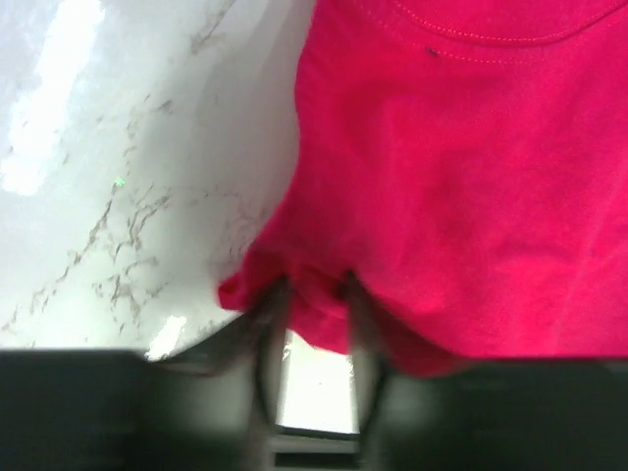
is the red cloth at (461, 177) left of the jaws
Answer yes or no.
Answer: No
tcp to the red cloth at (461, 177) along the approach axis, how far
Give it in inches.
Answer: 1.0
